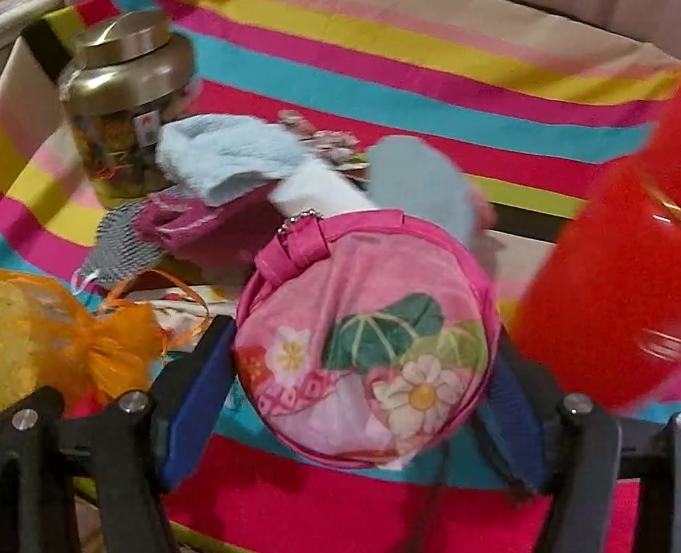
(1) Would you say the point at x=347, y=88 sits under 9.3 inches away from the camera?
A) No B) Yes
Solution: A)
(2) For this image, determine the depth of the point at x=91, y=93.
A) 21.4 inches B) 10.3 inches
Solution: B)
(3) Looking from the camera, how much further away is the point at x=511, y=18 than the point at x=51, y=93?
A) 3.5 inches B) 0.8 inches C) 7.3 inches D) 1.7 inches
Solution: A)
(4) How far back from the lens is the point at x=180, y=396?
A) 3.2 inches B) 12.8 inches C) 5.1 inches D) 8.1 inches
Solution: A)
(5) Work out how far the point at x=72, y=221 is from the point at x=317, y=268.
A) 14.3 inches B) 8.3 inches
Solution: A)
(6) I'd like the distance from the camera to the point at x=72, y=221.
A) 6.5 inches B) 29.2 inches C) 13.7 inches
Solution: C)
(7) Estimate how far from the lens the point at x=317, y=268 is.
A) 4.2 inches B) 1.9 inches
Solution: A)
